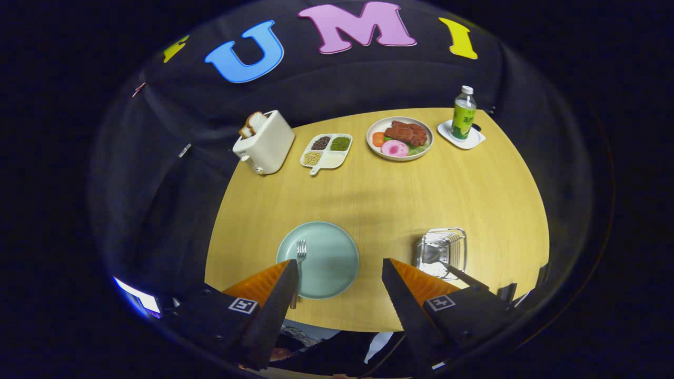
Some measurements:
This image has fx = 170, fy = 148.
the white toaster at x=266, y=142/the pale green plate at x=329, y=263 farther from lens	The white toaster.
the spot at pixel x=373, y=207 or the spot at pixel x=339, y=166 farther away	The spot at pixel x=339, y=166.
3D distance between the green bottle at x=463, y=115 and the metal fork at x=300, y=258	0.592m.
the green bottle at x=463, y=115 camera depth	0.322m.
real distance the spot at pixel x=457, y=163 to the pale green plate at x=329, y=263	0.433m.
the metal fork at x=300, y=258 camera depth	0.371m.
camera-to-spot at pixel x=418, y=85 distance	0.510m.
the spot at pixel x=457, y=163 z distance from camera	0.380m.
